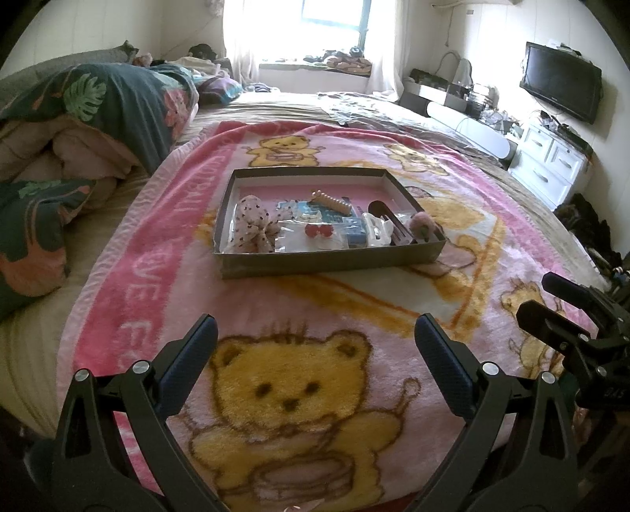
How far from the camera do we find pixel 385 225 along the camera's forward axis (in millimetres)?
328

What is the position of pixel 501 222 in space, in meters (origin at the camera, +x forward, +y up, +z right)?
(0.451, 0.068, 0.448)

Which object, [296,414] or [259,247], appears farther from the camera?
[259,247]

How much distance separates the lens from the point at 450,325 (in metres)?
0.243

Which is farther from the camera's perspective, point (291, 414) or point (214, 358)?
point (214, 358)

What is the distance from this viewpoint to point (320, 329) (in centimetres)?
23.5

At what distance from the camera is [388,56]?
6.747 feet

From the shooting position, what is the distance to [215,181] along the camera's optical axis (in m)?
0.444

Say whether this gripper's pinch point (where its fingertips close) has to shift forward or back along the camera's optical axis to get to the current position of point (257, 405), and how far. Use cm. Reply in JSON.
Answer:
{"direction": "forward", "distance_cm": 3.7}

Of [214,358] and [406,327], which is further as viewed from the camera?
[406,327]

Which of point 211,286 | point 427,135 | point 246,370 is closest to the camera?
point 246,370

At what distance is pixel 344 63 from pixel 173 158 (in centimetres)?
274.6

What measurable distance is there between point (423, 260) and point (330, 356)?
19.7 centimetres

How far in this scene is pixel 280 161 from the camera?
1.722ft

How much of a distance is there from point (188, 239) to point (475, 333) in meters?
0.405

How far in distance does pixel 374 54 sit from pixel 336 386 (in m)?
3.269

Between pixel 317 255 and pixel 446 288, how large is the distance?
0.593 ft

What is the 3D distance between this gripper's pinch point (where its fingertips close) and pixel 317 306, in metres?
0.128

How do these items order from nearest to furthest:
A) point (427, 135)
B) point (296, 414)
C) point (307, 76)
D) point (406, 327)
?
point (296, 414) < point (406, 327) < point (427, 135) < point (307, 76)

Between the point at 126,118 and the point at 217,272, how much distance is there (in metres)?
0.360

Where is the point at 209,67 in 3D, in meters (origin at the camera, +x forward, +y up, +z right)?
(1.607, 1.698, -0.965)

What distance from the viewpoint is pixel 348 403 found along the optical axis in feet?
0.579

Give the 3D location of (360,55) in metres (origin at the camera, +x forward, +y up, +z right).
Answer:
(2.163, 2.326, 0.547)

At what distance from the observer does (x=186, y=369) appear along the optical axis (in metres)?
0.076

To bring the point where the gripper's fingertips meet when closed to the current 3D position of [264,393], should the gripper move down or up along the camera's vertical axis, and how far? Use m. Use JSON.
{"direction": "down", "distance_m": 0.085}

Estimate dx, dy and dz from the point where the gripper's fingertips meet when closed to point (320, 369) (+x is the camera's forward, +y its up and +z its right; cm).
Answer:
(7.0, -7.2, 0.6)

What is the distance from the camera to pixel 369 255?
283 millimetres
